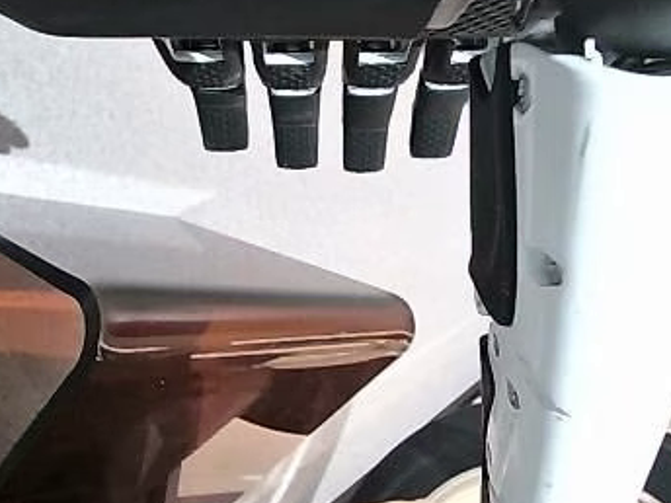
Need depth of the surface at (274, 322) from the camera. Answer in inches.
15.4in
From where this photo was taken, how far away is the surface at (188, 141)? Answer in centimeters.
73.8cm
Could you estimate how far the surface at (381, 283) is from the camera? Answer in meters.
1.041m
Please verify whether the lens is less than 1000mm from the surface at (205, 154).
yes
